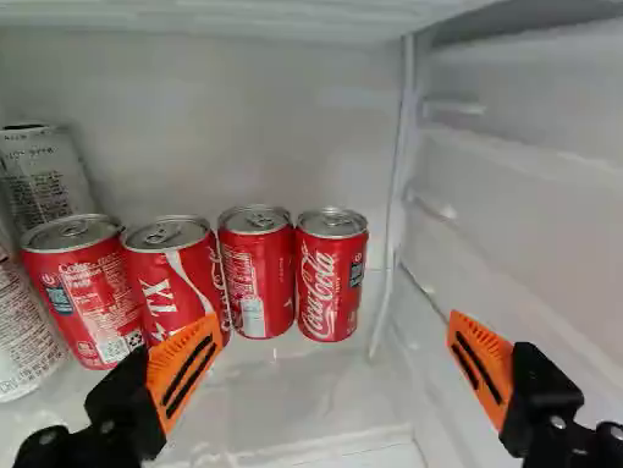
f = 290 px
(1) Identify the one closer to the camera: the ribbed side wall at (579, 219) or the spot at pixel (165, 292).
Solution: the ribbed side wall at (579, 219)
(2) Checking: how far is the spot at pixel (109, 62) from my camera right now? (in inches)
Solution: 9.9 inches
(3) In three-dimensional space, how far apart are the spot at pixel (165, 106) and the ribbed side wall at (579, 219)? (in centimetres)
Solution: 31.2 centimetres
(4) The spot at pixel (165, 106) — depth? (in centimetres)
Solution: 26.8 centimetres
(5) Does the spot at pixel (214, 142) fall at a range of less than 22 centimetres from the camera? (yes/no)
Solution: no
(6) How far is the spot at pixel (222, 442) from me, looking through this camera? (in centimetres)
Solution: 32.8 centimetres
